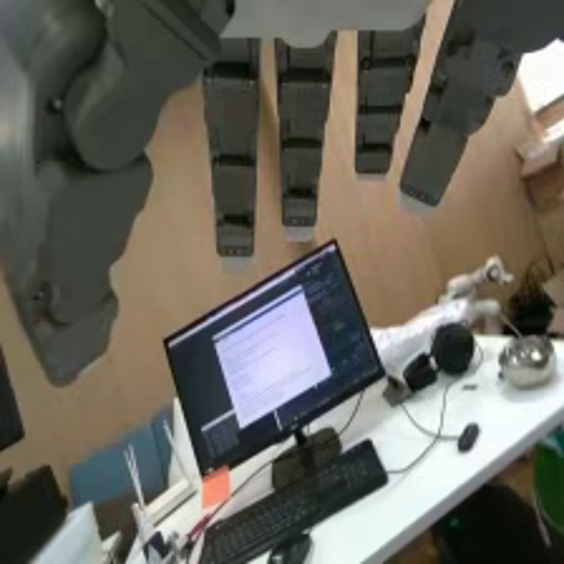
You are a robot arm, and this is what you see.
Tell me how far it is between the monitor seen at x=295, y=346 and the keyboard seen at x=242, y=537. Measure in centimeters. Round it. Best guess: 37 cm.
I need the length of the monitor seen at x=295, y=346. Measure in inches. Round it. I'd guess 21 in.
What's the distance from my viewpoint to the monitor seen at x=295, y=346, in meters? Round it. The monitor seen at x=295, y=346 sits about 0.95 m away.
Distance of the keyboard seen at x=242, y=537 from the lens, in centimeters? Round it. About 75 cm.
